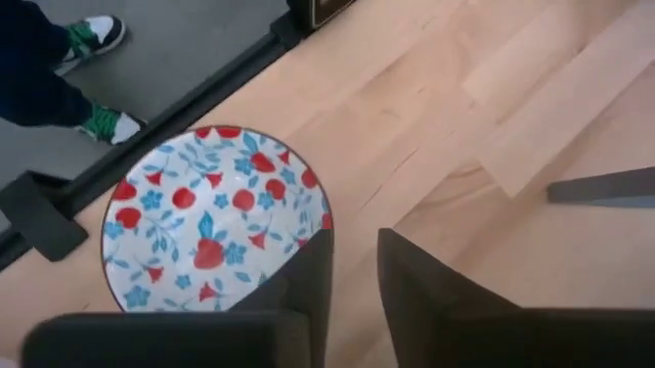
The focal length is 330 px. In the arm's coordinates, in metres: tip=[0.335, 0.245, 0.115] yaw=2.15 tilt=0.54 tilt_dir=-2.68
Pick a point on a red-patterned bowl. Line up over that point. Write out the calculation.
Red-patterned bowl: at (210, 219)
Where the gripper would land: (327, 243)
Error right in the image ~ -0.077 m
Error up in the image ~ 0.014 m
Image right, in the arm's axes = (cos(yaw), sin(yaw)) = (cos(2.15), sin(2.15)) = (-0.547, 0.837)
Image up, in the arm's axes = (-sin(yaw), cos(yaw)) = (-0.837, -0.547)
Move = error right * image right + error up * image up = -0.077 * (-0.547, 0.837) + 0.014 * (-0.837, -0.547) = (0.030, -0.072) m
New position = tip + move = (0.335, 0.245) + (0.030, -0.072) = (0.365, 0.173) m
Length of the move = sqrt(0.030**2 + (-0.072)**2) = 0.078 m
Lined up to begin with (within 0.02 m)? 0.078 >= 0.02, so no
